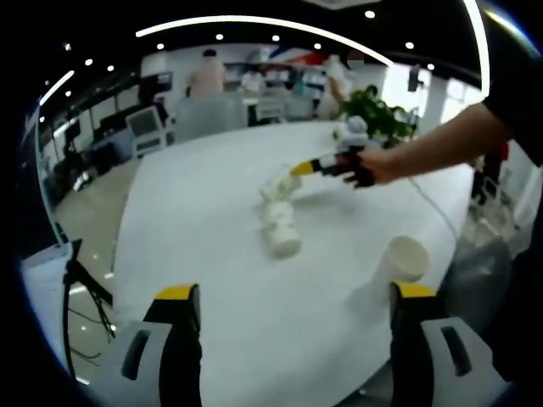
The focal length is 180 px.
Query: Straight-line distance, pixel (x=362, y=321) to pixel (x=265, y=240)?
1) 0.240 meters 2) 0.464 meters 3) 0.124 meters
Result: 1
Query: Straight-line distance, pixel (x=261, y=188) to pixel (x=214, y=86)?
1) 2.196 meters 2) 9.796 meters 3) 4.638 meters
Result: 1
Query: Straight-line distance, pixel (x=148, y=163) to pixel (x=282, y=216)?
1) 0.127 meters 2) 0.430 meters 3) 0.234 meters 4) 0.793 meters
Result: 4
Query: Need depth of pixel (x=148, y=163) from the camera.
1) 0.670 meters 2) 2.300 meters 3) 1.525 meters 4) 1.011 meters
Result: 1
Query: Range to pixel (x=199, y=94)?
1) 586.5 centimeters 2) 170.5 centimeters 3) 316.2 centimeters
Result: 2
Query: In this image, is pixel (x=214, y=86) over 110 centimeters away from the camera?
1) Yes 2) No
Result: 1
